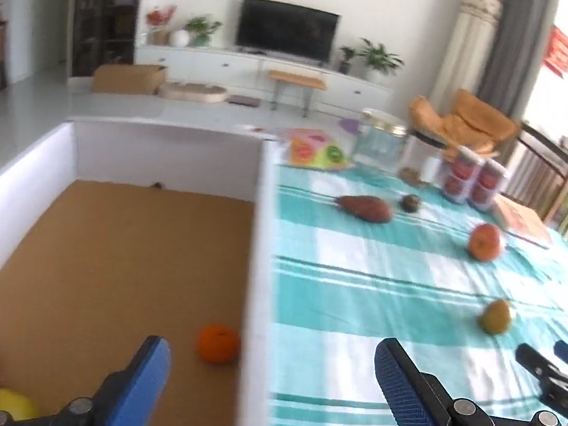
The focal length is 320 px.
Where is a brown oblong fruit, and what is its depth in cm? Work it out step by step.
Position in the image: (367, 208)
Edge pixels: (342, 209), (392, 209)
Apparent size = 392 − 342 = 50 px
Actual size ≈ 7.9 cm
Distance from the camera = focal length × actual size / apparent size = 320 × 7.9 / 50 = 50.6 cm
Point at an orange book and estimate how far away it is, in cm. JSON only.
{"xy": [514, 217], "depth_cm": 61.4}
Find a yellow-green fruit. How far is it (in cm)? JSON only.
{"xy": [497, 318], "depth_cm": 33.7}
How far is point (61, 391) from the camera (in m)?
0.21
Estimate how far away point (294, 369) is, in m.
0.28
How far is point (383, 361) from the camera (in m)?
0.10
